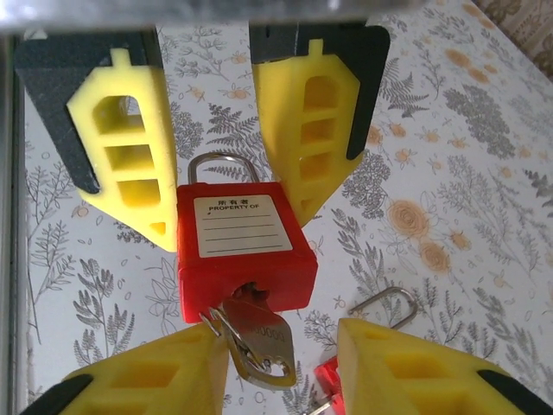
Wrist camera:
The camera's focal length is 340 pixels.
Query: Is the key near 258,341 nearer the camera than pixel 537,21, or is it the reverse?
Result: The nearer one is the key near 258,341.
Query: Is pixel 449,130 nearer the camera than pixel 241,188, or is it the reverse?
Result: The nearer one is pixel 241,188.
Query: Is pixel 258,245 nearer the camera than pixel 243,367, or is it the reverse?
Result: The nearer one is pixel 243,367.
Query: Is pixel 185,211 nearer the camera than pixel 488,268, or is it the reverse?
Result: The nearer one is pixel 185,211.
